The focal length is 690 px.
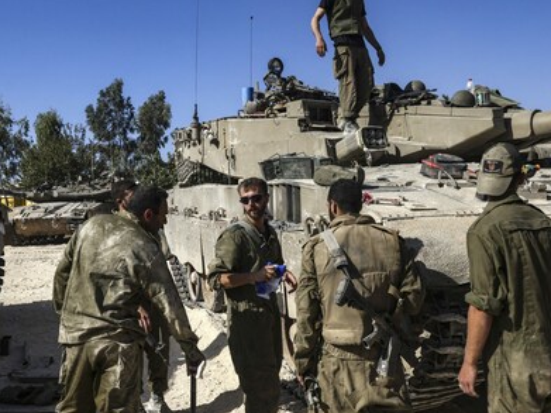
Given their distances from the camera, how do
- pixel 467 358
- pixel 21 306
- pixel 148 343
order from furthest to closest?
pixel 21 306, pixel 148 343, pixel 467 358

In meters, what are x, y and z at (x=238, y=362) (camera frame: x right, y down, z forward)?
(-0.25, 1.05, 4.62)

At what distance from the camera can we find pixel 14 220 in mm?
20951

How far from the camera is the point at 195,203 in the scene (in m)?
8.68

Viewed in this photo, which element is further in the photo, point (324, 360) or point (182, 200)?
point (182, 200)

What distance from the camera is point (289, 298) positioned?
509 centimetres

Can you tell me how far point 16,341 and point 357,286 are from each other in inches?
264

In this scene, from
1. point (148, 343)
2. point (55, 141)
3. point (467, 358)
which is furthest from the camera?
point (55, 141)

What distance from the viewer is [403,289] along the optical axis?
3575 mm

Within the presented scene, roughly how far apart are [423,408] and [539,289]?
1671 millimetres

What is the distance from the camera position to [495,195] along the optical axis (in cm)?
345

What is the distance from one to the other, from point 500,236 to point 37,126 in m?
47.0

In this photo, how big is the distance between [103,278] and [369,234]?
1.46m

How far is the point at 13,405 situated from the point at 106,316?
3.13 meters

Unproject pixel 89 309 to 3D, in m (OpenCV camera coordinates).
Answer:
(-1.02, 0.56, 3.71)

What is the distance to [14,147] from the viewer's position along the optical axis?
5170 cm

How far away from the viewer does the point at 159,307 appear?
12.0 feet

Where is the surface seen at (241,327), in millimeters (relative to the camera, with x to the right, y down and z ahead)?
(-228, 812, 4600)

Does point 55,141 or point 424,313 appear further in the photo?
point 55,141

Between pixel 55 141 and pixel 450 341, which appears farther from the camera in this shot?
pixel 55 141

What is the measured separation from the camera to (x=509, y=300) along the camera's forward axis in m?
3.19

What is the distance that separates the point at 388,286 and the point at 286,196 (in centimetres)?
208

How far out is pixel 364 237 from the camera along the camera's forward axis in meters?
3.55
